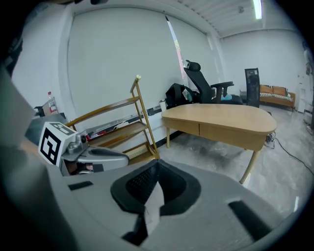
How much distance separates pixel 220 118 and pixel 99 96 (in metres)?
1.157

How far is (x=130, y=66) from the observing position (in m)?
0.799

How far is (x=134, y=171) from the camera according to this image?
0.067 metres

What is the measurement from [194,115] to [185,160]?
0.470 meters

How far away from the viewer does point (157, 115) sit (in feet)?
3.544

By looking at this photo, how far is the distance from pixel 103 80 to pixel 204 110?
113.8 cm

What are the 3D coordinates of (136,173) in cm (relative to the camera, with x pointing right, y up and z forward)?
(-2.1, -5.0, 6.5)

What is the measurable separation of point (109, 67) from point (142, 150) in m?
1.124

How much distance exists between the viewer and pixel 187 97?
1262 mm

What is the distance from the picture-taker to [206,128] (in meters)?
0.430

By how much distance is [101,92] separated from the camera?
0.709 meters

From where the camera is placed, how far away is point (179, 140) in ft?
3.373

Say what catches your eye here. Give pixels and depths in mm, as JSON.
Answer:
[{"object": "oval wooden table", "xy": [221, 120], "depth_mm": 357}, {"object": "office chair", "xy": [196, 80], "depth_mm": 865}]

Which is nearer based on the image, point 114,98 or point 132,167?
point 132,167

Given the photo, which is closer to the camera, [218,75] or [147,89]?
[147,89]

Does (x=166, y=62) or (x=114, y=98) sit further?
(x=166, y=62)

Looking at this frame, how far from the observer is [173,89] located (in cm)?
97.7

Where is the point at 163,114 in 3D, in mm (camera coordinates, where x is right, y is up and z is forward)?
(66, 104, 804)
